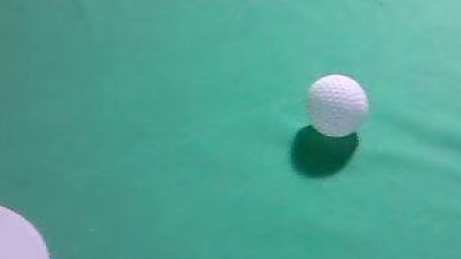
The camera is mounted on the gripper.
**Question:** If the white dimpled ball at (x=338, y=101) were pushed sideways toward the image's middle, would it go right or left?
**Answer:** Left

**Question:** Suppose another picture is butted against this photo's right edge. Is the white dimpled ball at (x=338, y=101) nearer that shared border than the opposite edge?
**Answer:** Yes

